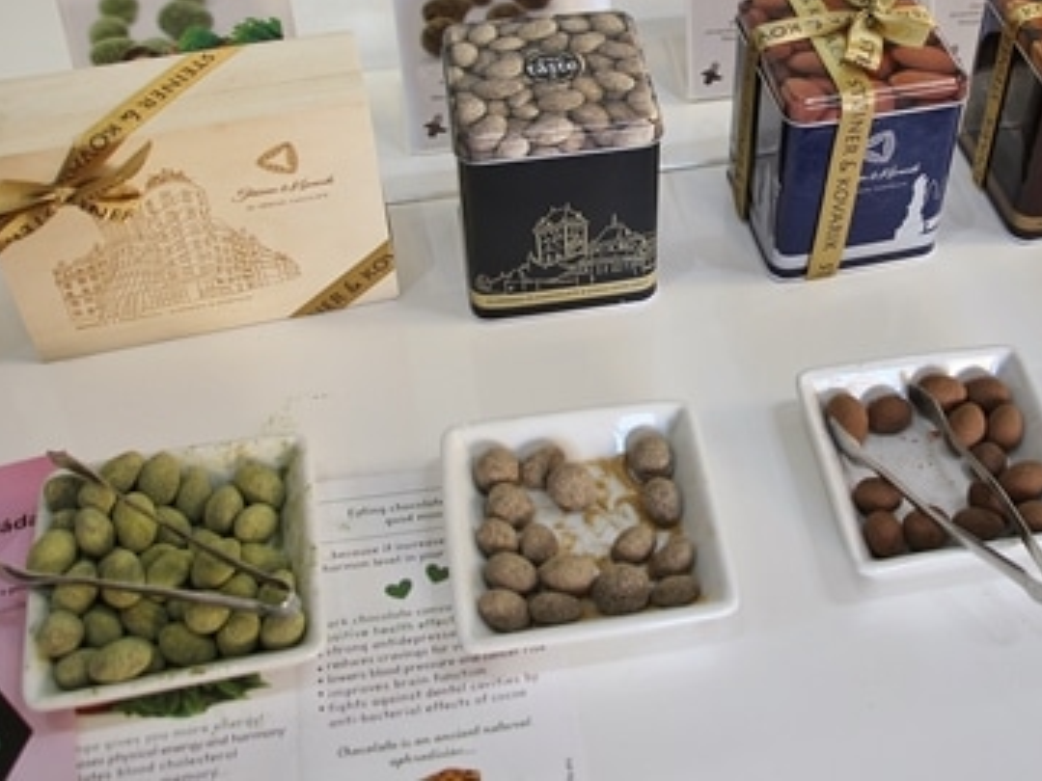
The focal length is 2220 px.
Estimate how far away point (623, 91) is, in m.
0.845
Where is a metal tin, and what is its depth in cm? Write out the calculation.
Pixel: (554, 160)
Edge pixels: (542, 15), (568, 308)
Apparent span = sqrt((568 - 542)^2 + (308 - 15)^2) = 294 px
True span ≈ 11.2 cm
Distance from the camera = focal length * true span / apparent span = 2220 * 11.2 / 294 = 84.6 cm
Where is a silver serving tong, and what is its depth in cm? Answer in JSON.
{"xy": [183, 536], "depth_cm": 77.4}
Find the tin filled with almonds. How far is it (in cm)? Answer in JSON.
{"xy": [843, 117], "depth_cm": 85.4}
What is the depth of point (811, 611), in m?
0.801
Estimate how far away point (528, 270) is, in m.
0.871
